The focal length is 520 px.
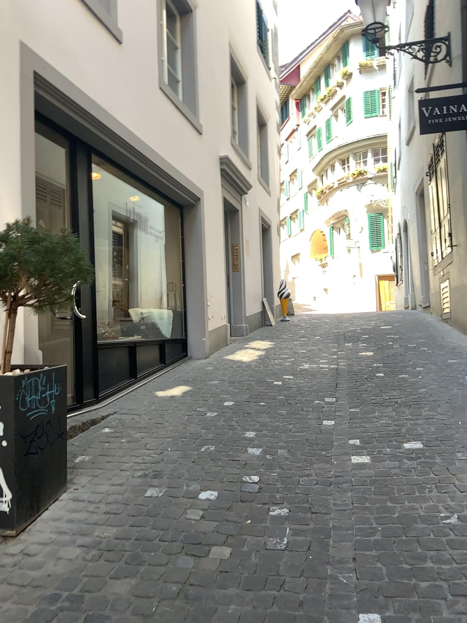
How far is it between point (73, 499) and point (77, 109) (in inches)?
117

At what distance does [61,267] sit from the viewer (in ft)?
8.50

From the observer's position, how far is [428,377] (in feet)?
16.1

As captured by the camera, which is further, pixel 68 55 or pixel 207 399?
pixel 207 399

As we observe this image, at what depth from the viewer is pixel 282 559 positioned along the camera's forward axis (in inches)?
85.0

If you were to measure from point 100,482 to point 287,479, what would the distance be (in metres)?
1.07

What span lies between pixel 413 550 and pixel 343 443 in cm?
128

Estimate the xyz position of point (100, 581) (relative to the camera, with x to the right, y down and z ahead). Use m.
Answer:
(-0.53, 1.08, 2.06)

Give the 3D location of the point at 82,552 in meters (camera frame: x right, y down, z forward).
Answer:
(-0.66, 1.06, 2.26)

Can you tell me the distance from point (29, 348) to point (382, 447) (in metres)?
2.21

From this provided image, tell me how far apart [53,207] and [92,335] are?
4.01 ft

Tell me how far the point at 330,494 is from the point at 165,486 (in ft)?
2.97

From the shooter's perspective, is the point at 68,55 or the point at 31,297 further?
the point at 68,55

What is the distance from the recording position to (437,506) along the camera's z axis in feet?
8.10

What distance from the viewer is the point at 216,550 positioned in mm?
2244

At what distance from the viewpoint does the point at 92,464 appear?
323cm

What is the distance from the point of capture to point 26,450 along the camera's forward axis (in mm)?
2566

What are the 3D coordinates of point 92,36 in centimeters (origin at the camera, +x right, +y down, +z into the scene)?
(-122, -235, 447)

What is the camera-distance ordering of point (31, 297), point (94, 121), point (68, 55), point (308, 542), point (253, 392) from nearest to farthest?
point (308, 542) → point (31, 297) → point (68, 55) → point (94, 121) → point (253, 392)

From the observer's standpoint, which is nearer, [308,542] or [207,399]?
[308,542]

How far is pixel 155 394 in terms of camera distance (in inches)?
191

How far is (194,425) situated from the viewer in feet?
12.8

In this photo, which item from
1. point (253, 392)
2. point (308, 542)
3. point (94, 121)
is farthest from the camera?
point (253, 392)
